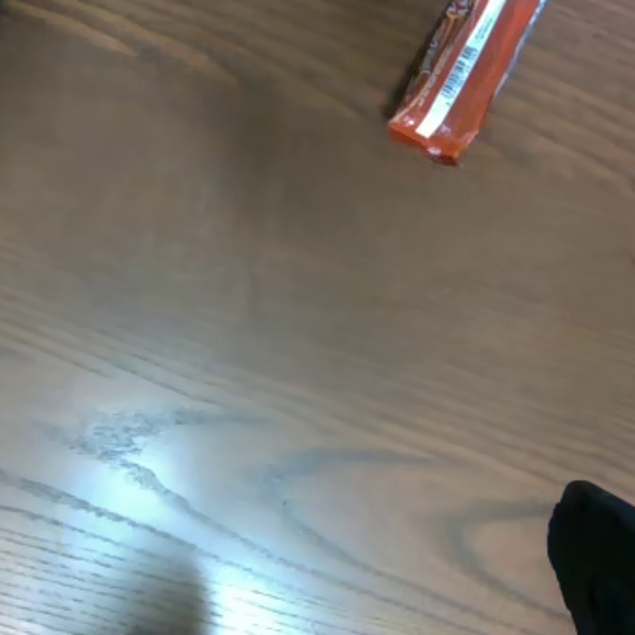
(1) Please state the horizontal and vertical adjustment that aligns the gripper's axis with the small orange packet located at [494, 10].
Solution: right by 126 millimeters, up by 71 millimeters
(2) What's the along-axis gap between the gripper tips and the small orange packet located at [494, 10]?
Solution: 290 millimeters
